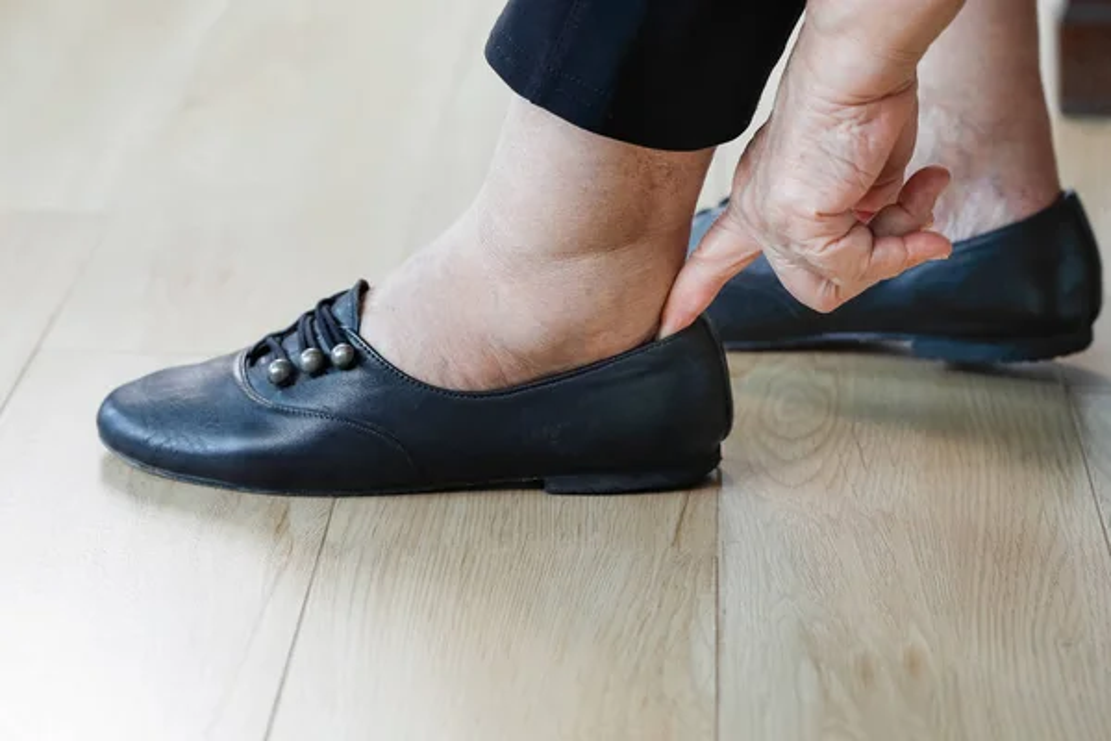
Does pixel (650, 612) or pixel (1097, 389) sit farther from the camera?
pixel (1097, 389)
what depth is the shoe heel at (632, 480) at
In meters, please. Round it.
0.94
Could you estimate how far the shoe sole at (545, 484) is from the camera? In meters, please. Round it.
0.94
